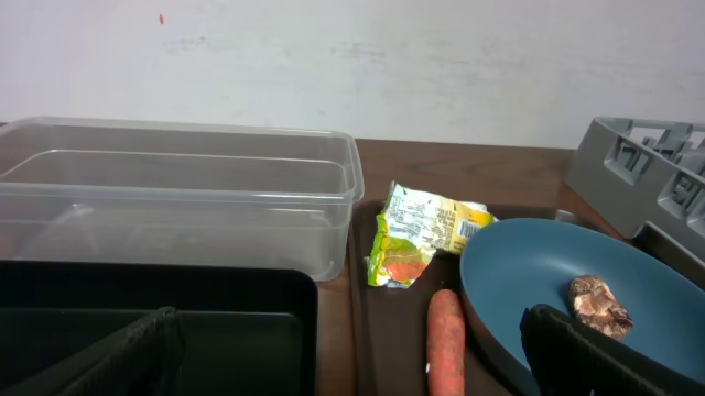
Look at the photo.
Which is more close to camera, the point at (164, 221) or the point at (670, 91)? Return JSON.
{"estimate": "point at (164, 221)"}

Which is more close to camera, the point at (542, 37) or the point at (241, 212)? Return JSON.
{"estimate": "point at (241, 212)"}

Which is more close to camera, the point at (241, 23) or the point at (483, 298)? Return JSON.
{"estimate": "point at (483, 298)"}

